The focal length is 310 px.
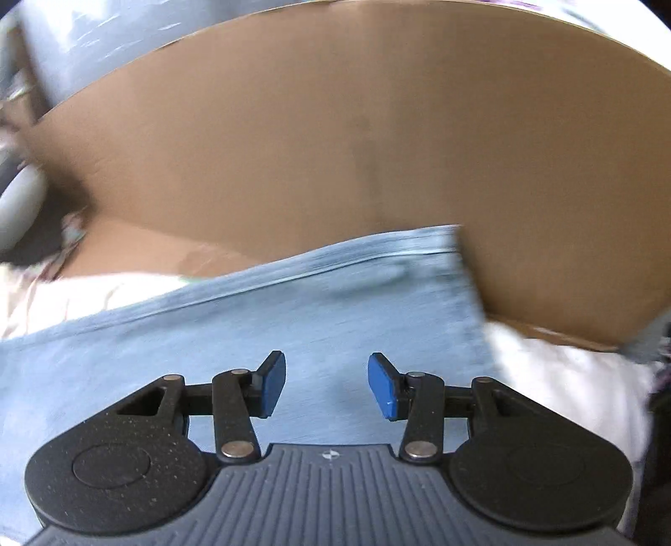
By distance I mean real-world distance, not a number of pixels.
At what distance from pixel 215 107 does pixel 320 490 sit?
0.718 feet

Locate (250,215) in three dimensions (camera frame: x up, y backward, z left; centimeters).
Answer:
(5.9, -25.1, 6.7)

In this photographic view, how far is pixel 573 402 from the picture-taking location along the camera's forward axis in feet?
0.488

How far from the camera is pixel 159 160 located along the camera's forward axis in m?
0.252

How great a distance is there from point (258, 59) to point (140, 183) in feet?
0.798

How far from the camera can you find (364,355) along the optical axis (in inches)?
7.88

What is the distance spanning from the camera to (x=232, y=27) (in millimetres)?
127

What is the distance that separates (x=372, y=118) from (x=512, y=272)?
0.120 m

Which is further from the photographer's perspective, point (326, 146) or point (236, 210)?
point (236, 210)

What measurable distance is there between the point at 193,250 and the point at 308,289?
0.594 ft

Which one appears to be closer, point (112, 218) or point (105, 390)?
point (105, 390)

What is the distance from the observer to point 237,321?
232 millimetres

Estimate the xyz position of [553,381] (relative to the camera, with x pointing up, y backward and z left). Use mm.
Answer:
(-64, -160, -147)

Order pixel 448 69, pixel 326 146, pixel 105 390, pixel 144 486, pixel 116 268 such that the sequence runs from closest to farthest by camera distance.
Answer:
pixel 144 486 → pixel 448 69 → pixel 326 146 → pixel 105 390 → pixel 116 268

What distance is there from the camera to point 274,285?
0.753 ft

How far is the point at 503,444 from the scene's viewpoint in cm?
5.2

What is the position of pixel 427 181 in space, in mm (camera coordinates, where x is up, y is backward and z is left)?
(54, -148, -49)

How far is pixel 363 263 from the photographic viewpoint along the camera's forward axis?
0.204 m

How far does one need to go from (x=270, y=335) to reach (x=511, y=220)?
0.573 feet

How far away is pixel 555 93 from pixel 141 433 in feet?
0.543

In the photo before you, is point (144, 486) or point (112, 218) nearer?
point (144, 486)

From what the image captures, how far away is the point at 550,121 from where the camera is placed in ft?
0.287

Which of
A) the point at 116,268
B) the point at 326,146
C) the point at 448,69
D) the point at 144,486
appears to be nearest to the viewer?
the point at 144,486
